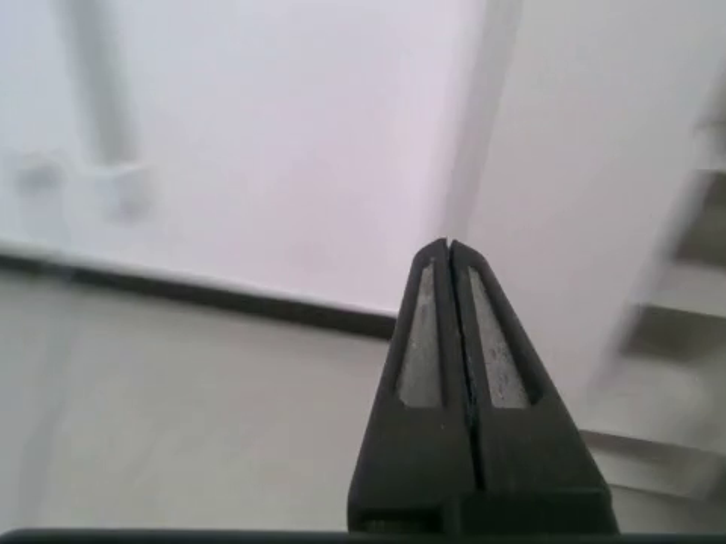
Compare the depth of the point at x=622, y=234 and the point at x=722, y=68. Which is farther? Answer in a sentence.
The point at x=622, y=234 sits farther back.

Compare the depth of the point at x=577, y=398 and the point at x=94, y=185. Which is farther? Answer in a sentence.
The point at x=94, y=185 sits farther back.

Compare the depth of the point at x=720, y=336 and the point at x=602, y=129. Which is farther? Answer in a sentence.
The point at x=720, y=336 sits farther back.

What distance is there between the point at x=165, y=132 and the point at x=94, y=185? Answer in a sentence.
I get 18.9 cm.

Find the distance between the point at x=165, y=132 and the camera. Answer in a sentence.
It's roughly 93.3 cm from the lens.

